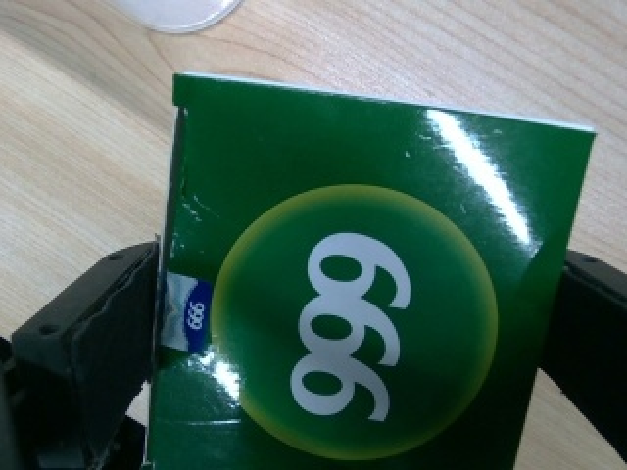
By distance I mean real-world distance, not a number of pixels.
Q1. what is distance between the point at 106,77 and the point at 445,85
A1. 4.7 in

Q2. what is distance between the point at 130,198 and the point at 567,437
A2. 7.3 in

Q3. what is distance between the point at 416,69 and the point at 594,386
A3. 4.3 in

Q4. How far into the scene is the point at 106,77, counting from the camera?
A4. 6.0 in

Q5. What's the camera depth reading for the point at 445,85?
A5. 5.7 in

